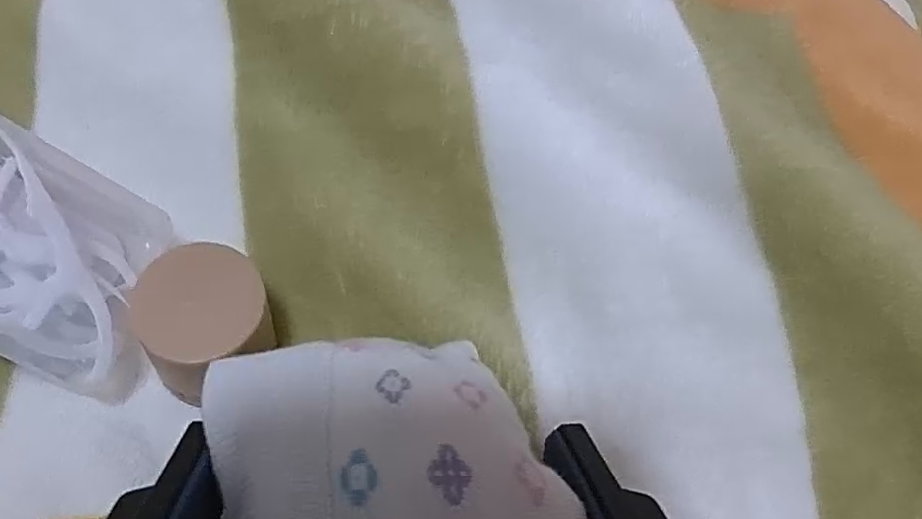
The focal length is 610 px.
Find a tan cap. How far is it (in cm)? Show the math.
Position in the image: (197, 305)
Opposite edges: (148, 354), (256, 269)
Apparent size = sqrt((256 - 148)^2 + (354 - 269)^2) = 137 px
Real size: about 3.2 cm
Distance = focal length * real size / apparent size = 610 * 3.2 / 137 = 14.2 cm
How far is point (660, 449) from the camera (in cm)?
12.0
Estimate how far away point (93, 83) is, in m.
0.169
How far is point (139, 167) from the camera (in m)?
0.166
